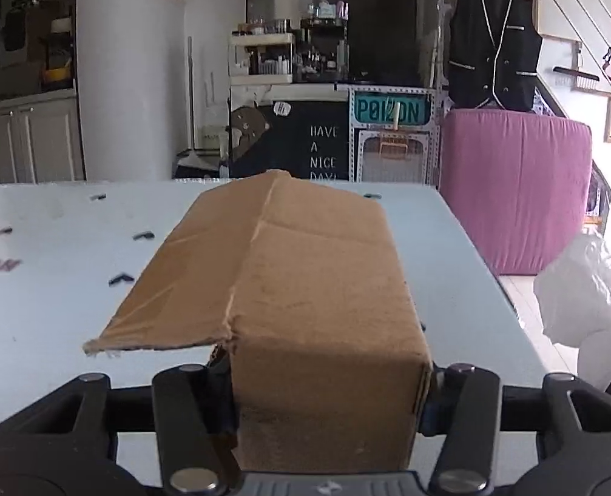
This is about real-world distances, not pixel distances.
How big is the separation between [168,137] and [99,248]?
7.029 ft

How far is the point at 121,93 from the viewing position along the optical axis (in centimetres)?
214.2

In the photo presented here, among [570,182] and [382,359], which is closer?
[382,359]

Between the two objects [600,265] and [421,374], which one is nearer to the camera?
[421,374]

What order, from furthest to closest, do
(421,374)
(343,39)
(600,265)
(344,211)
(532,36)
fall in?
(343,39), (532,36), (600,265), (344,211), (421,374)

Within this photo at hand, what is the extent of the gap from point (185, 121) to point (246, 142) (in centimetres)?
55.6

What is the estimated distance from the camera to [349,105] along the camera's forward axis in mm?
2072

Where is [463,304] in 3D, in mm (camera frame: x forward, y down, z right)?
(347, 45, 127)

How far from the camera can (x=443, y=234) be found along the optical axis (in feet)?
1.610

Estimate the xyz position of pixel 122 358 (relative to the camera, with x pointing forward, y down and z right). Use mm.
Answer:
(285, 75, -125)

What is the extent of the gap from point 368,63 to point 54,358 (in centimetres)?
242.2

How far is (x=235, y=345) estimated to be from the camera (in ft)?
0.327

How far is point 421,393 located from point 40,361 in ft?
0.924

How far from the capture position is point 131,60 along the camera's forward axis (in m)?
2.070

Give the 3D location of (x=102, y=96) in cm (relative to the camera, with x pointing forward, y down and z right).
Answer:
(215.6, -80.4, -109.5)

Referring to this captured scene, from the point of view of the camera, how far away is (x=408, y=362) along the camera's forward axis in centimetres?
10.0

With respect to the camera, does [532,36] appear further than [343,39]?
No

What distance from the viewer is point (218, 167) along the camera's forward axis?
8.161 ft

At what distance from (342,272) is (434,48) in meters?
2.129

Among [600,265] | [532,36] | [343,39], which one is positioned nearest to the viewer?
[600,265]

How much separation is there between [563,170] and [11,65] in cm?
353.7

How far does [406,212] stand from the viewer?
569mm

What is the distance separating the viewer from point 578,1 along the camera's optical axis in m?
1.700
